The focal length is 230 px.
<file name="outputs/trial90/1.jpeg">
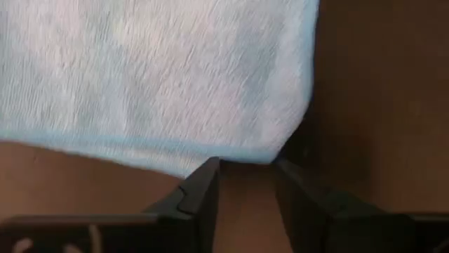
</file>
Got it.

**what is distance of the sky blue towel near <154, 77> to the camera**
Relative to the camera, the sky blue towel near <154, 77> sits at a depth of 133 mm.

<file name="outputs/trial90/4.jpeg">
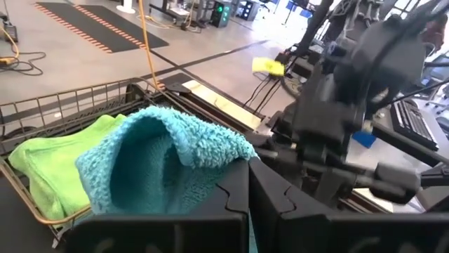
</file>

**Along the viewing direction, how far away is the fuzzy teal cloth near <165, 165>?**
In camera coordinates, the fuzzy teal cloth near <165, 165> has a depth of 122 mm.

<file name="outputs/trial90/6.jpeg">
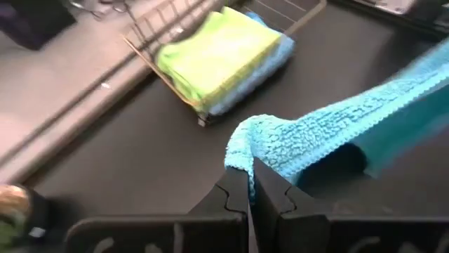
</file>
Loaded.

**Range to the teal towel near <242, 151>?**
The teal towel near <242, 151> has a depth from the camera of 106 mm.

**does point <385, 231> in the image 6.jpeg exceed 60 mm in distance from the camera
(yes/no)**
No

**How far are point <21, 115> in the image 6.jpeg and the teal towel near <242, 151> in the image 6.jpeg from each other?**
Measured in 3D, the distance from point <21, 115> in the image 6.jpeg to the teal towel near <242, 151> in the image 6.jpeg is 2277 mm.

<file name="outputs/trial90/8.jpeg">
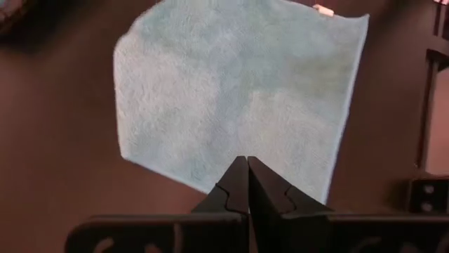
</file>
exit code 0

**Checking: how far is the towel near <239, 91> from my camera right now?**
The camera is separated from the towel near <239, 91> by 277 mm.

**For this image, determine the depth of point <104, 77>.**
The depth of point <104, 77> is 277 mm.

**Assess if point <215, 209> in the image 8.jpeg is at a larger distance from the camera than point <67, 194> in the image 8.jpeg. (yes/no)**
No

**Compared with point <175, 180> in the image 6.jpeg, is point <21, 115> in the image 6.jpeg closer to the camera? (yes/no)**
No

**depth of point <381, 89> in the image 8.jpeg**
From the lens, point <381, 89> in the image 8.jpeg is about 284 mm away.

